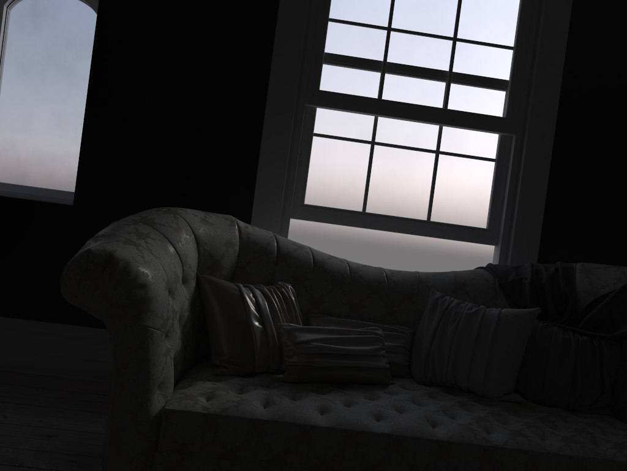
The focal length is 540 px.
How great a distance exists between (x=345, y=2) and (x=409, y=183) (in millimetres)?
1211

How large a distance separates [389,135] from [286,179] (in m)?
0.73

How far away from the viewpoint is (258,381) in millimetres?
2264

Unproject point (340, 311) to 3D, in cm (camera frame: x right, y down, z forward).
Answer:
(14, 34, 282)

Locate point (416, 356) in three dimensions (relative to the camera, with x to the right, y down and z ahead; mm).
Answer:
(510, 548, 2701)

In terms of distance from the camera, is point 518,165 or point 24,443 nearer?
point 24,443

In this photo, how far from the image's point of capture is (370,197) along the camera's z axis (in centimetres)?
352

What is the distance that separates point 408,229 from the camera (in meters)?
3.51

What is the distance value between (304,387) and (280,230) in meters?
1.37

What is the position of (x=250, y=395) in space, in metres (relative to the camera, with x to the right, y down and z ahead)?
(-0.24, 0.56, 2.05)

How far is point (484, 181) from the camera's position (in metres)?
3.56

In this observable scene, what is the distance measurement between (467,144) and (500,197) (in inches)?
16.1

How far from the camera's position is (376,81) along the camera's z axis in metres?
3.45

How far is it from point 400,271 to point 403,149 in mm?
906

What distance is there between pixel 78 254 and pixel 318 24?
2266mm

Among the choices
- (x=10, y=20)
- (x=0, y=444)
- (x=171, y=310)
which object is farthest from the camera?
(x=10, y=20)

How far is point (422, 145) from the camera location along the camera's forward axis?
11.6 feet

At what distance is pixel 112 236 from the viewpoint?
204 cm

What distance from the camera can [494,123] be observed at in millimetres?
3473

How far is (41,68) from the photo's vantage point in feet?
12.3

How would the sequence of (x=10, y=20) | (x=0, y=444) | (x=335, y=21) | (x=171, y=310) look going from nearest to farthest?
(x=171, y=310) < (x=0, y=444) < (x=335, y=21) < (x=10, y=20)

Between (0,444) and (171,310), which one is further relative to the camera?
(0,444)

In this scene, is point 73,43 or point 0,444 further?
point 73,43
